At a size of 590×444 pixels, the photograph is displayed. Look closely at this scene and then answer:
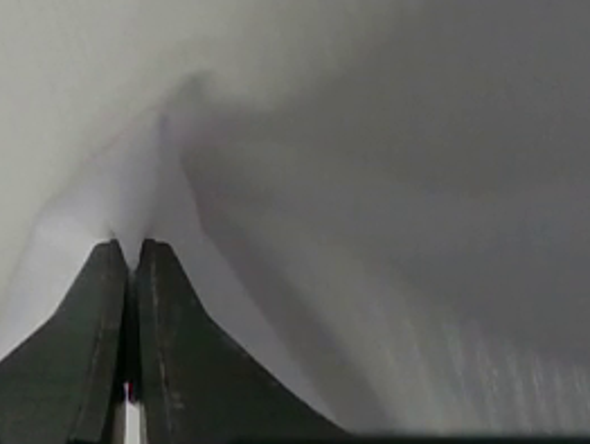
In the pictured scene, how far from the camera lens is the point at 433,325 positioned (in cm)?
14.7

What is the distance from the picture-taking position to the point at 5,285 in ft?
0.741

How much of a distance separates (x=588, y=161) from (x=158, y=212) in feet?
0.261

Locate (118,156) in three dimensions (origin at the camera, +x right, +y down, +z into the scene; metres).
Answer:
(-0.036, -0.013, 0.175)

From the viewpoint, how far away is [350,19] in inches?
5.22

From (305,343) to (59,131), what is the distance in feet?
0.228

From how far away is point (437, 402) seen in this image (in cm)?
15.3

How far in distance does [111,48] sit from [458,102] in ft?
0.232

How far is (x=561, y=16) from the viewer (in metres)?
0.115

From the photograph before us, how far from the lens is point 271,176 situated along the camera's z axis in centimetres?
15.4

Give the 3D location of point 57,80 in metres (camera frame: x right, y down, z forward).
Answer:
(-0.050, -0.030, 0.179)

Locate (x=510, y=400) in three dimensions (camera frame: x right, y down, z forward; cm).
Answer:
(3.2, 2.7, 14.4)

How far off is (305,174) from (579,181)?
1.75 inches

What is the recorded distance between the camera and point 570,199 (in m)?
0.124

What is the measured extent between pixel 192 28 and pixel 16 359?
0.255 ft

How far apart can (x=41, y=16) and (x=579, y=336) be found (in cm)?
11.6

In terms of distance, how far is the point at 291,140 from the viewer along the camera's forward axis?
148mm

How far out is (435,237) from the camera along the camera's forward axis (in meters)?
0.140
